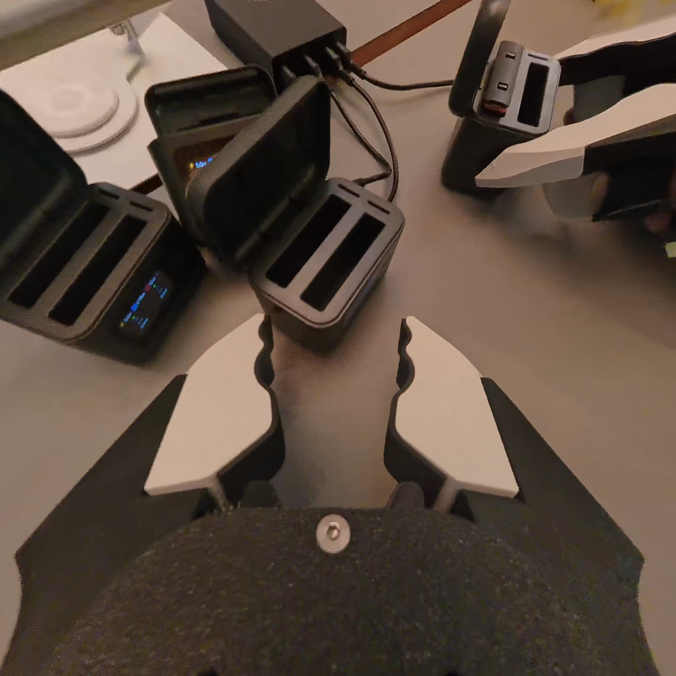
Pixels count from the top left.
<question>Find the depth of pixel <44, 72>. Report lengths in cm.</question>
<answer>21.3 cm.</answer>
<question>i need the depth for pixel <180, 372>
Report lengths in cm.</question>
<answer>16.1 cm.</answer>
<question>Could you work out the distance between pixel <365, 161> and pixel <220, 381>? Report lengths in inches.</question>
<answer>7.9 in.</answer>
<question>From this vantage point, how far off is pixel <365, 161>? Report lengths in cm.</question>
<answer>21.3 cm.</answer>
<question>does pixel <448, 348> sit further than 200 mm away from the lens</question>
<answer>No.</answer>
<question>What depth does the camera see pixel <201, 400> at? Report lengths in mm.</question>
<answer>79 mm.</answer>
